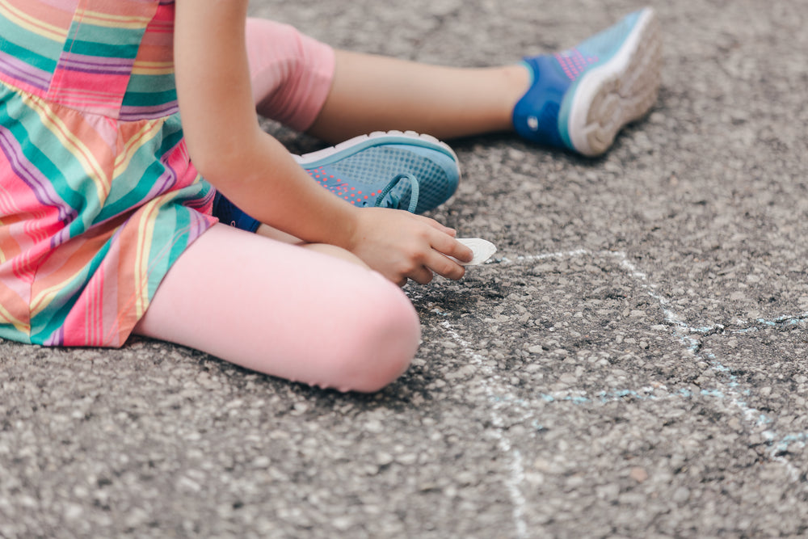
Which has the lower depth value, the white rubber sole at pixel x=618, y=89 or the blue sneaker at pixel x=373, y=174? The nearer one is the blue sneaker.
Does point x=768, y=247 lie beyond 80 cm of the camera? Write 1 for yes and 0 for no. 1
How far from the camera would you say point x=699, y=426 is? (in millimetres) The depth is 918 mm.
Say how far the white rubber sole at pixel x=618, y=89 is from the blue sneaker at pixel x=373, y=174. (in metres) It's about 0.301 m.
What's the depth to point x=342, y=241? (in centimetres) Approximately 97.4 cm.
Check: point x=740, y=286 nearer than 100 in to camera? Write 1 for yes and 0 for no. 1
